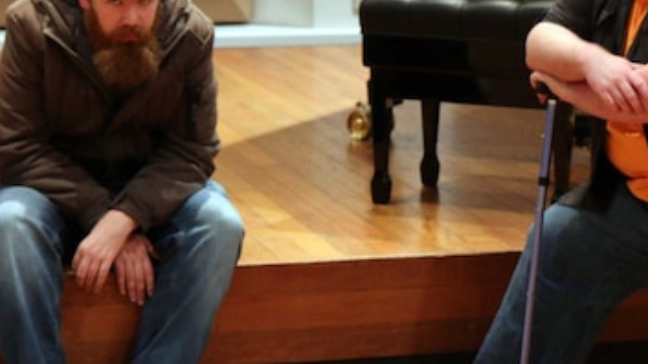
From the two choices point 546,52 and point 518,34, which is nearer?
point 546,52

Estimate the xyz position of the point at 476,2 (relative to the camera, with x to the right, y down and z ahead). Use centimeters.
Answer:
(37, -44, 461)

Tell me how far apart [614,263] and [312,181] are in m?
1.29

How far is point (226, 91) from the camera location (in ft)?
20.9

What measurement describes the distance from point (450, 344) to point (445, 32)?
90 centimetres

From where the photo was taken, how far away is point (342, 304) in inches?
157

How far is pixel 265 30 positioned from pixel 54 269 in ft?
14.2

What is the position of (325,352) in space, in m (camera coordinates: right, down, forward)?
(0.00, 0.36, 3.99)

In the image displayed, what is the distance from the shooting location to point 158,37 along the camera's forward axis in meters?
3.75

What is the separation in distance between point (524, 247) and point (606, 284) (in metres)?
0.34

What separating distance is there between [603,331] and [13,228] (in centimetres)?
131

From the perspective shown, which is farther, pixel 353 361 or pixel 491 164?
pixel 491 164

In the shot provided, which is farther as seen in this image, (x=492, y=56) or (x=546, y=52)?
(x=492, y=56)

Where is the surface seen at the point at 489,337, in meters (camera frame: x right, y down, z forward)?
(0.34, 0.32, 3.86)

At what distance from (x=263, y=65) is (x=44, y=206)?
10.8ft

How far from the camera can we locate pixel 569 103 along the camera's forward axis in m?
3.79

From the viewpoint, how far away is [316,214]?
446 centimetres

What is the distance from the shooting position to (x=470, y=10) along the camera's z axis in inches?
181

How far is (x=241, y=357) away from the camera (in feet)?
12.9

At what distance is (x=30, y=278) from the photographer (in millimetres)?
3647

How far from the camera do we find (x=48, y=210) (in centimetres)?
376
